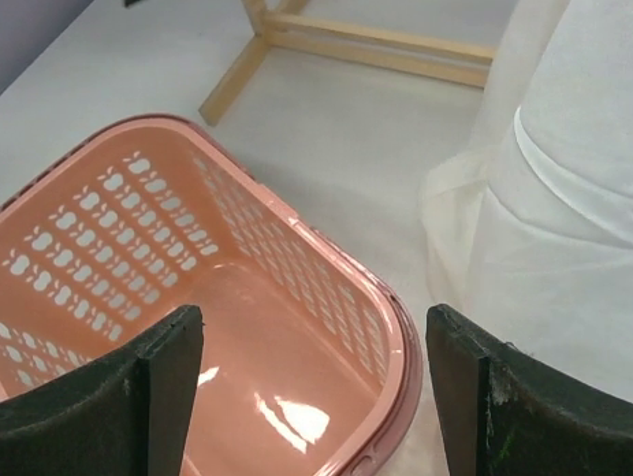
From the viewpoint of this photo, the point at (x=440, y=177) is 47.8 centimeters away.
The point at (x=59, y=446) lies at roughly 6.7 centimeters from the camera.
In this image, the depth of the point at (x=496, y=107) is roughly 48.3 centimeters.
